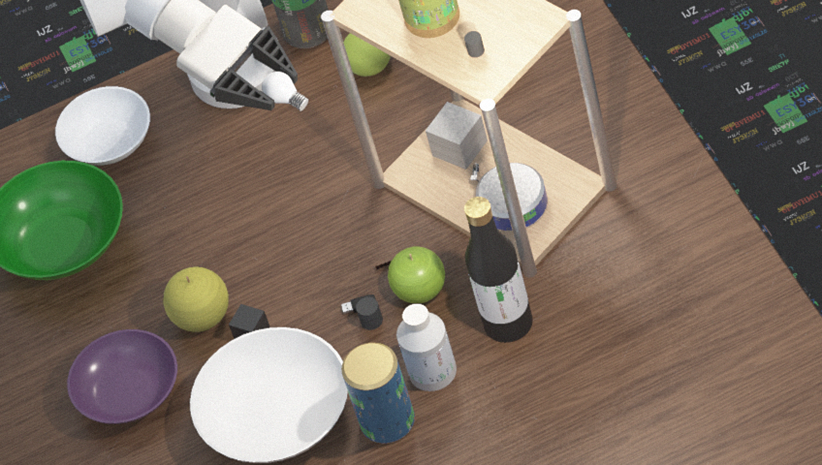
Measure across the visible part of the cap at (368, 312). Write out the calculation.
Real size ~ 3.8 cm
Endpoints: (364, 299), (374, 328)
Size in the image = sqrt((374 - 364)**2 + (328 - 299)**2) = 31 px
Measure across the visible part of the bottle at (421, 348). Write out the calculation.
Real size ~ 5.6 cm
Endpoints: (402, 354), (448, 340)
Size in the image = sqrt((448 - 402)**2 + (354 - 340)**2) = 48 px
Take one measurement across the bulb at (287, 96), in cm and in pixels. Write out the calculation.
Real size ~ 5.5 cm
Endpoints: (267, 75), (301, 110)
Size in the image = sqrt((301 - 267)**2 + (110 - 75)**2) = 49 px
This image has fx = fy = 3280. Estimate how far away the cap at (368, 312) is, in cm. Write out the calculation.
Distance = focal length * real size / size in the image = 3280 * 3.8 / 31 = 402.1 cm
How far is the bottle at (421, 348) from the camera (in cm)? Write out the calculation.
Distance = focal length * real size / size in the image = 3280 * 5.6 / 48 = 382.7 cm
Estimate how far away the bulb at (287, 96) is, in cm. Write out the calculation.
Distance = focal length * real size / size in the image = 3280 * 5.5 / 49 = 368.2 cm
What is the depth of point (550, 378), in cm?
388.1
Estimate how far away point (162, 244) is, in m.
4.107
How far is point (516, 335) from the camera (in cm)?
391.4
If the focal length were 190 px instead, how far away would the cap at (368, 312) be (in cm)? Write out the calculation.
Distance = focal length * real size / size in the image = 190 * 3.8 / 31 = 23.3 cm
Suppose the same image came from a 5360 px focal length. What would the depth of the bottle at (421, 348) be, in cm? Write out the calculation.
Distance = focal length * real size / size in the image = 5360 * 5.6 / 48 = 625.3 cm
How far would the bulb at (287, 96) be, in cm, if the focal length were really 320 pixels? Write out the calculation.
Distance = focal length * real size / size in the image = 320 * 5.5 / 49 = 35.9 cm
